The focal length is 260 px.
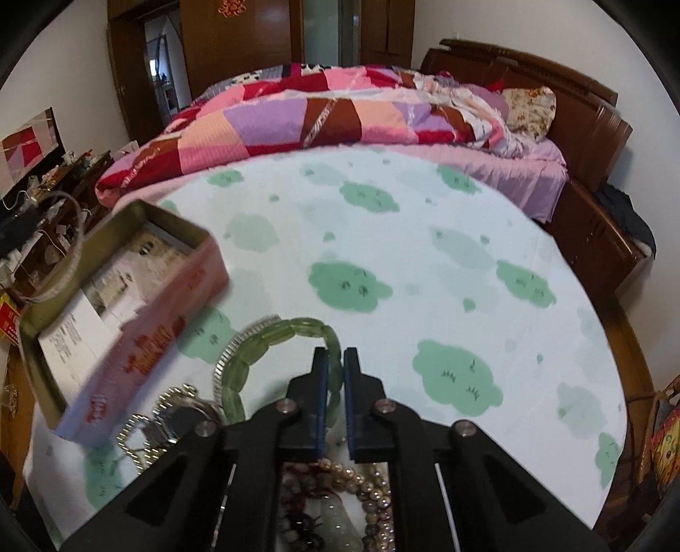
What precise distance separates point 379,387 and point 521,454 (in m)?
0.128

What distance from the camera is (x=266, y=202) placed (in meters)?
0.267

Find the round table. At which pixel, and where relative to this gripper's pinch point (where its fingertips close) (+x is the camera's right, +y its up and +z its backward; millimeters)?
(425, 263), offset (78, 58, -79)

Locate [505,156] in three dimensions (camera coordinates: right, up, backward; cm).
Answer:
(69.1, 53.2, -76.1)

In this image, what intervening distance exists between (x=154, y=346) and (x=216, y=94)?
162.5 centimetres

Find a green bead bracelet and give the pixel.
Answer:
[272, 336]

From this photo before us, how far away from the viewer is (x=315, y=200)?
0.265 m

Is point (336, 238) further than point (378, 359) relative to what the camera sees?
Yes

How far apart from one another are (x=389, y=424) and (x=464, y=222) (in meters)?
0.234

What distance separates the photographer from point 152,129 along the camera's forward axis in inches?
95.29

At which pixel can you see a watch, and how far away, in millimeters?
(187, 408), 120 millimeters

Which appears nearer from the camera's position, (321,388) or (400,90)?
(321,388)

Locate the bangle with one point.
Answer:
(64, 255)

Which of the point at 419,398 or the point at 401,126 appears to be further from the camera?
the point at 401,126

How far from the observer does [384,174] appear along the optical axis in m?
0.292

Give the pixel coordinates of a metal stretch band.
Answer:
(238, 340)

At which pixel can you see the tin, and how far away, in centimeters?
(170, 306), 15.1 centimeters

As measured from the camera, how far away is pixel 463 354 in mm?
159

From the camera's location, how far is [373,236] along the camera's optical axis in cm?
23.0

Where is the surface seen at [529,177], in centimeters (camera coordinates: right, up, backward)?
(80.5, 45.8, -76.0)

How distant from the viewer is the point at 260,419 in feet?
0.230

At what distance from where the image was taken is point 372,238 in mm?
228

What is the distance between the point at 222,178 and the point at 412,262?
10.18 inches
